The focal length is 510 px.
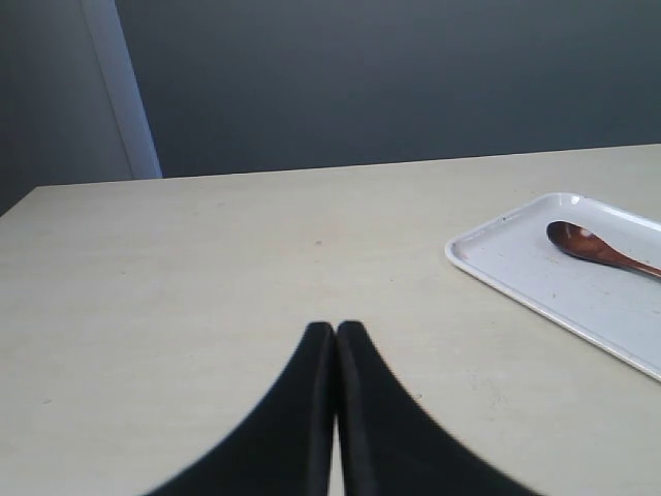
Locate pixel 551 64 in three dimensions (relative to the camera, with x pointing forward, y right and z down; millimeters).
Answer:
(901, 391, -282)

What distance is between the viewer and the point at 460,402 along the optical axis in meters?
0.34

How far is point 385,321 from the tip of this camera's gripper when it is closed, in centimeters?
30.9

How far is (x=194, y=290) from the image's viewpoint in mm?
484

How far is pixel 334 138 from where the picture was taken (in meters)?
0.98

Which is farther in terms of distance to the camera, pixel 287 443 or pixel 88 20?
pixel 88 20

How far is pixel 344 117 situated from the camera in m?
0.95

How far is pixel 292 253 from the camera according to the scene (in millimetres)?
527

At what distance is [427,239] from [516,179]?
0.19m

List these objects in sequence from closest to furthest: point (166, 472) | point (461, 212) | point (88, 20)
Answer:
point (166, 472), point (461, 212), point (88, 20)

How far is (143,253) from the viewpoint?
0.55 metres

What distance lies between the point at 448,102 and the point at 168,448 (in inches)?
30.84

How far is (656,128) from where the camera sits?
0.96m

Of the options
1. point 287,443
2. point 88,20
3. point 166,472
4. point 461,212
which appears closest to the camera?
point 287,443

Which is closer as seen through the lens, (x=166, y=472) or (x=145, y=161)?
(x=166, y=472)

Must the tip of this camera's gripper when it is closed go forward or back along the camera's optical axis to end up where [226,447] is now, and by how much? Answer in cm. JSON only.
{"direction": "back", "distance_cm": 5.0}

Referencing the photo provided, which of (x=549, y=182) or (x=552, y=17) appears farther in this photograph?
(x=552, y=17)

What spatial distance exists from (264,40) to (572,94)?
1.837 ft

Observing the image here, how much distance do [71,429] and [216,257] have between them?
21.7 cm

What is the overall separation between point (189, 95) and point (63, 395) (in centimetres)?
66.4

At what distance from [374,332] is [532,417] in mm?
130

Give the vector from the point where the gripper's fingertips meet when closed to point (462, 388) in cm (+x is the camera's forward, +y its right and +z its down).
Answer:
(23.6, 9.1, 8.1)

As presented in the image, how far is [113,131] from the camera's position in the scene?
3.115 feet

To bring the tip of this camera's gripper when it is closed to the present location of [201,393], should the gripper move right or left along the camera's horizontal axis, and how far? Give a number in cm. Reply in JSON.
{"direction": "left", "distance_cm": 9.4}

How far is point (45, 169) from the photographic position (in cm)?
95.9

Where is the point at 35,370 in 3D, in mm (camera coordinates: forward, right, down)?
(408, -233, 115)

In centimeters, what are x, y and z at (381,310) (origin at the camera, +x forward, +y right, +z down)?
(43.6, 4.5, 7.3)
